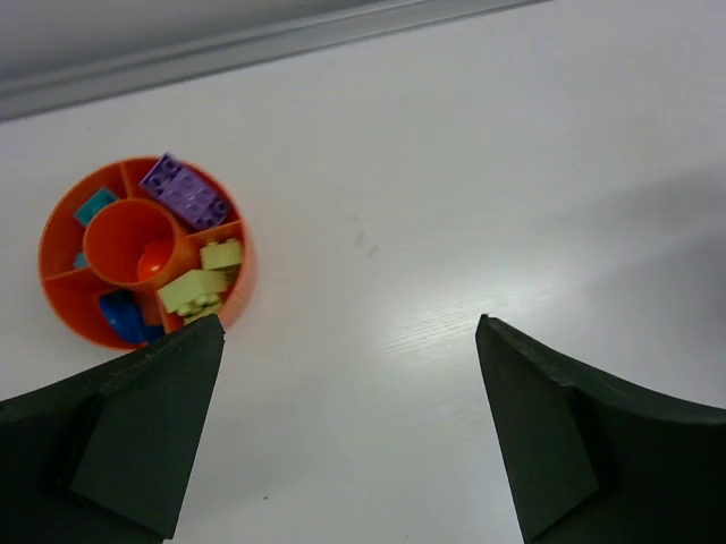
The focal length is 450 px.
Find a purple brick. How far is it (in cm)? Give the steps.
Position in the image: (165, 170)
Opposite edges: (146, 192), (175, 160)
Size in the image = sqrt((175 - 146)^2 + (192 - 160)^2) = 43 px
Physical size: about 3.2 cm
Depth = focal length * physical size / size in the image = 450 * 3.2 / 43 = 33.5 cm
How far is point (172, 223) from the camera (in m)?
0.313
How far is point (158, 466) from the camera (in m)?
0.104
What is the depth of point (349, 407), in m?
0.408
